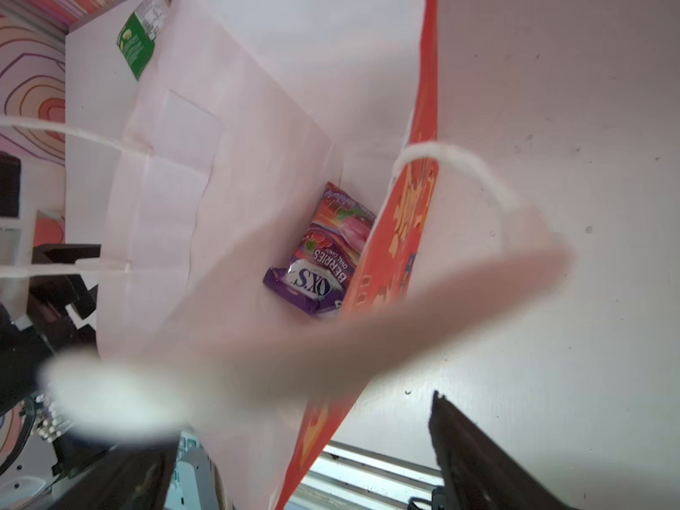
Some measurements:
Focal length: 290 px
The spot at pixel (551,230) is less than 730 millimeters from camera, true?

yes

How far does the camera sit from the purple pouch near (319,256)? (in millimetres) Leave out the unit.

288

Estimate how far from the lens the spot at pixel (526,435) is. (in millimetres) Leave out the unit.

322

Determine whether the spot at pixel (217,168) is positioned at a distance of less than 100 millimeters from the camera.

no

